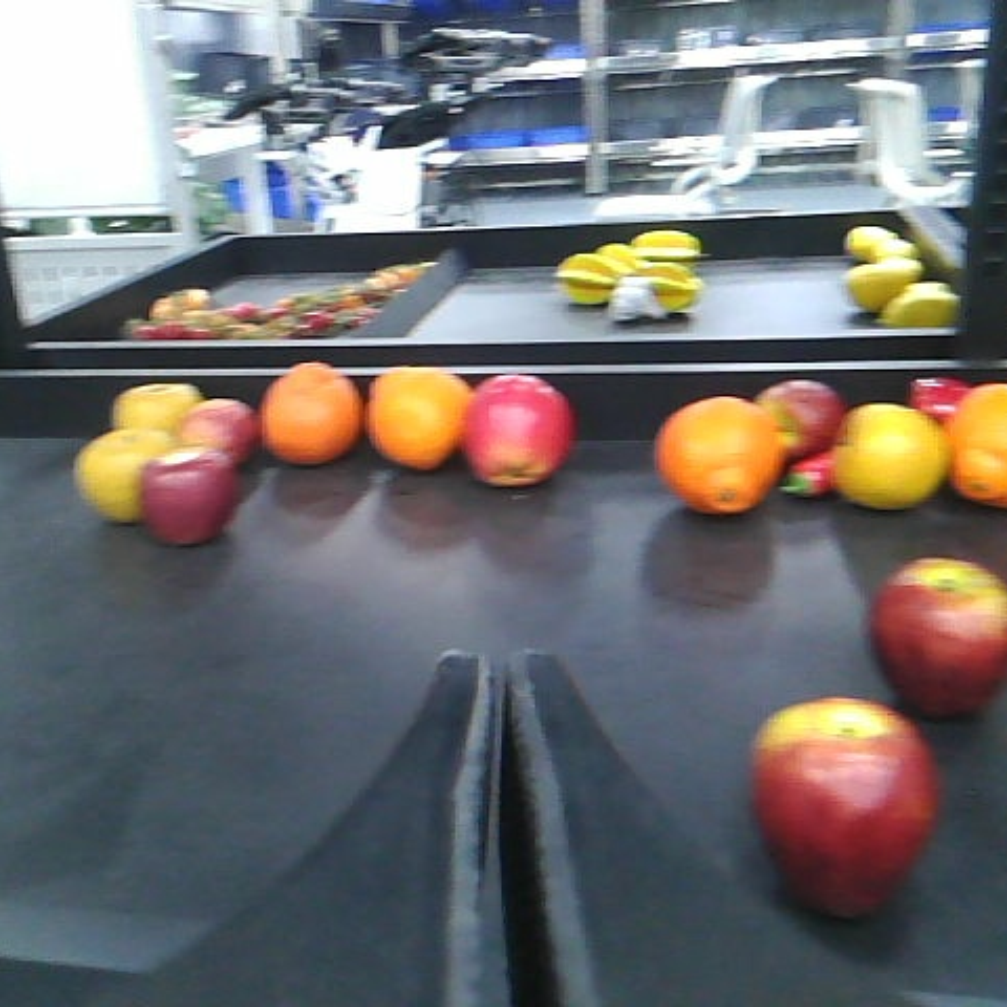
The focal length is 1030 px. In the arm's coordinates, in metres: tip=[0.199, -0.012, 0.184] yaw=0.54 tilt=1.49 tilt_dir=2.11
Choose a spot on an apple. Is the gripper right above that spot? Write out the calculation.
Apple: pixel (844, 766)
Going straight down, the gripper lands: below the picture
Offset right in the picture ~ 0.135 m
Offset up in the picture ~ 0.228 m
Picture right, in the arm's axes = (cos(yaw), sin(yaw)) = (cos(0.54), sin(0.54)) = (0.858, 0.514)
Picture up, in the arm's axes = (-sin(yaw), cos(yaw)) = (-0.514, 0.858)
Move = offset right * picture right + offset up * picture up = 0.135 * (0.858, 0.514) + 0.228 * (-0.514, 0.858) = (-0.001, 0.265) m
New position = tip + move = (0.199, -0.012) + (-0.001, 0.265) = (0.198, 0.253) m
Distance to move = sqrt((-0.001)**2 + 0.265**2) = 0.265 m
Lined up (within 0.02 m)? 0.265 >= 0.02, so no
